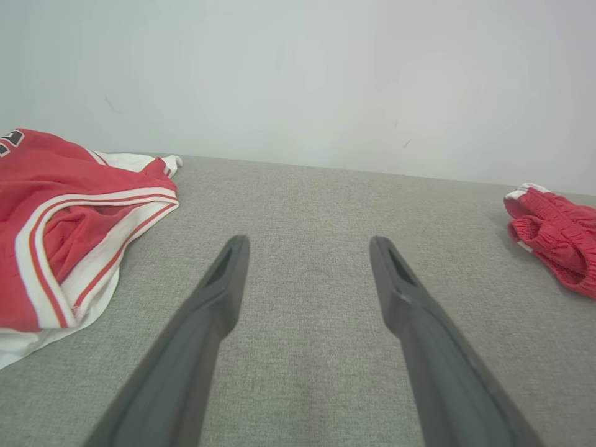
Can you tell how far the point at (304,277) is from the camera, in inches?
9.5 inches
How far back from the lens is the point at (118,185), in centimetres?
30.2 centimetres
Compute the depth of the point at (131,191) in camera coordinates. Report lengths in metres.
0.302 metres
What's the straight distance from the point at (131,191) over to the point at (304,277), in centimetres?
19.8 centimetres
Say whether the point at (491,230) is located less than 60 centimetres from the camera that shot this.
yes
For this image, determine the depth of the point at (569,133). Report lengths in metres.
0.618 metres
